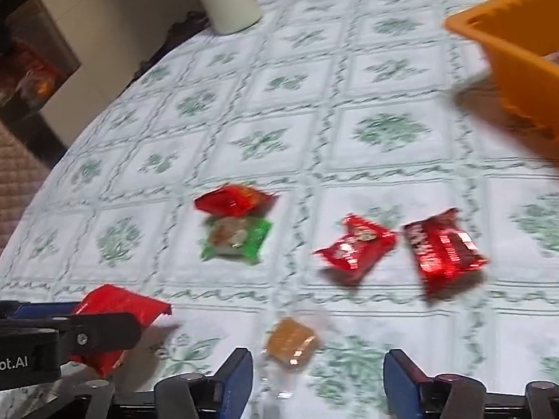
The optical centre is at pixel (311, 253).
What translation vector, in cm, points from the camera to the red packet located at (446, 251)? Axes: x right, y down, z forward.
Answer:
(6.3, -0.2, 20.1)
